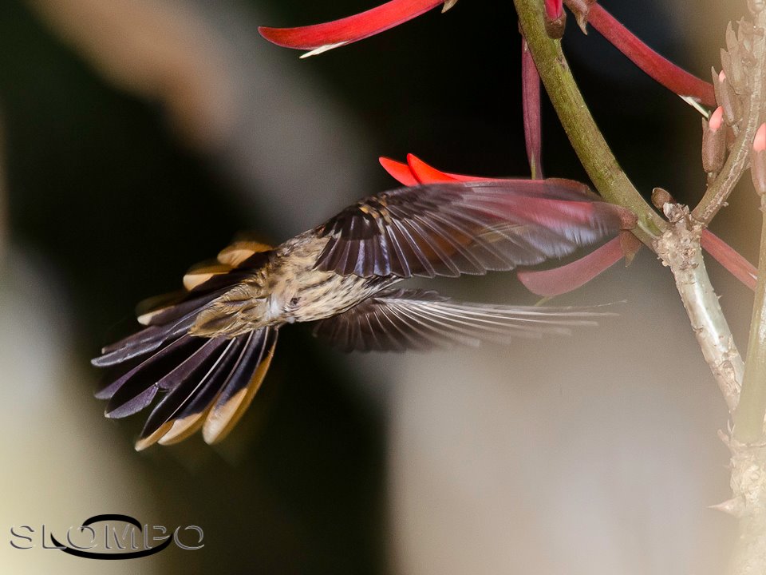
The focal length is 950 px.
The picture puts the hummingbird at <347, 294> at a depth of 8.1 inches.
